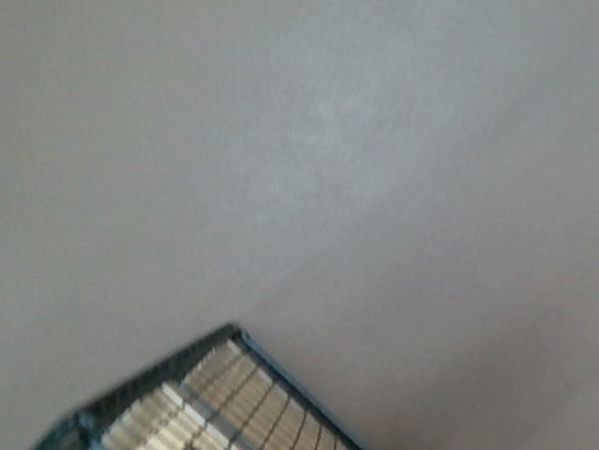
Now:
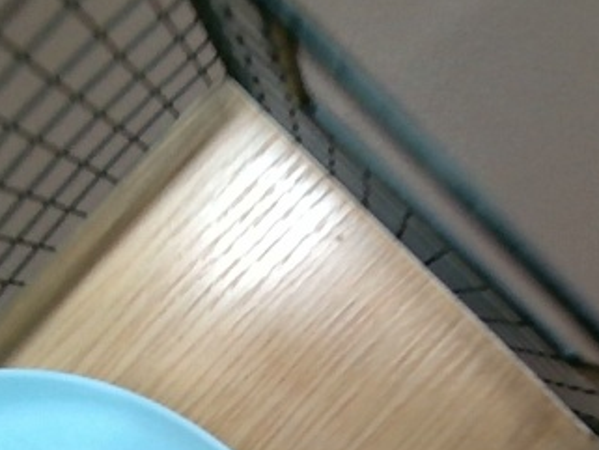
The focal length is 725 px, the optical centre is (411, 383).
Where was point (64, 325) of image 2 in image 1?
out of view
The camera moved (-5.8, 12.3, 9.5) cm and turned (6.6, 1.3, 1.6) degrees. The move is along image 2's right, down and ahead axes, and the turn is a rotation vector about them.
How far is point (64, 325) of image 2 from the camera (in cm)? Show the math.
Same point in image 1: out of view, so can't triangulate
Depth by eye ≈ 20.5 cm
